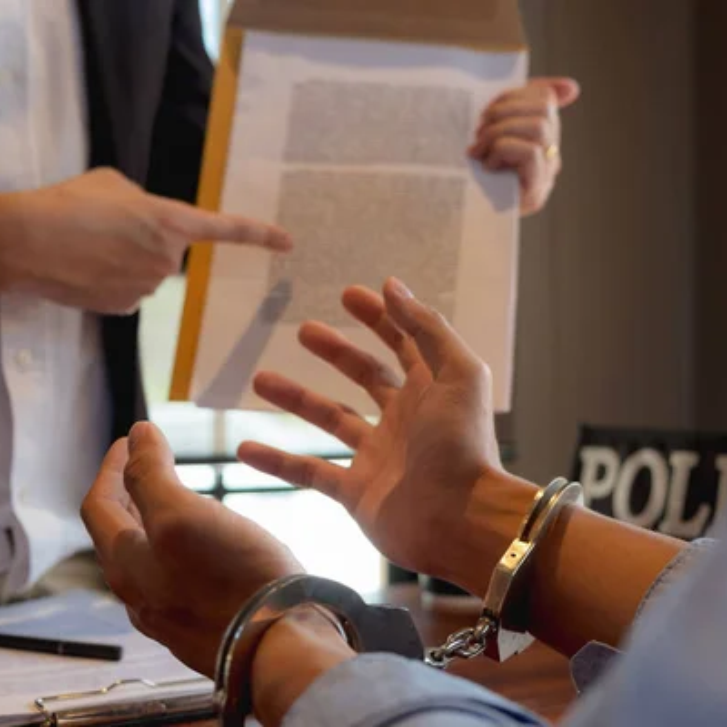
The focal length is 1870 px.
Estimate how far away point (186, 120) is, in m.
1.67
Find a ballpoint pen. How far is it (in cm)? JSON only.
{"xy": [37, 644], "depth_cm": 125.9}
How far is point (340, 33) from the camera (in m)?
1.51
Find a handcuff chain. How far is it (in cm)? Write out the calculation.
Location: (462, 644)
Edge pixels: (428, 664), (493, 626)
Size in pixels = sqrt((493 - 428)^2 + (664 - 626)^2) = 75 px
Physical size: about 4.5 cm
Depth = focal length * physical size / size in pixels = 1870 * 4.5 / 75 = 112.2 cm
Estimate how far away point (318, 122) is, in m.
1.50
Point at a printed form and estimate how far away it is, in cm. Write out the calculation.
Location: (358, 206)
Edge pixels: (257, 406), (438, 46)
Size in pixels = sqrt((438 - 257)^2 + (406 - 46)^2) = 403 px
Physical size: about 32.2 cm
Depth = focal length * physical size / size in pixels = 1870 * 32.2 / 403 = 149.4 cm
